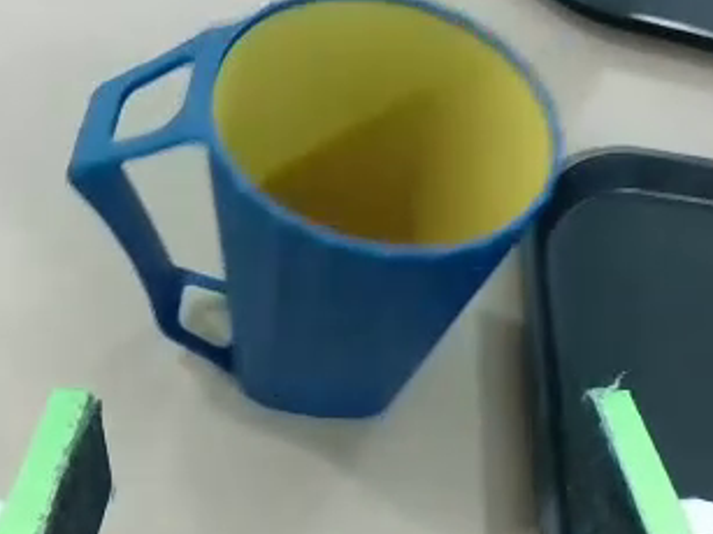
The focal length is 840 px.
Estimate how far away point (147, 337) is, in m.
0.259
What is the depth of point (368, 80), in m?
0.214
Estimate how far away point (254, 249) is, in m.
0.170
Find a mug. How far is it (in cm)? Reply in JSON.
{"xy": [382, 145], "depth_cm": 23.1}
